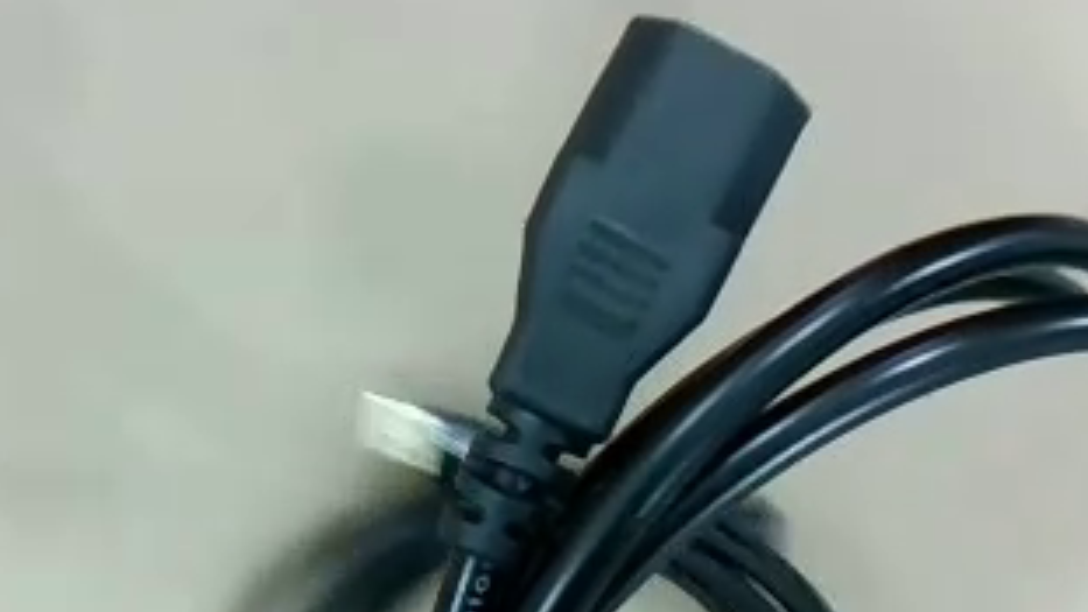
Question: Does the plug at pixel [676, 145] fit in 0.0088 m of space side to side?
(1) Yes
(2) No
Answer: 2

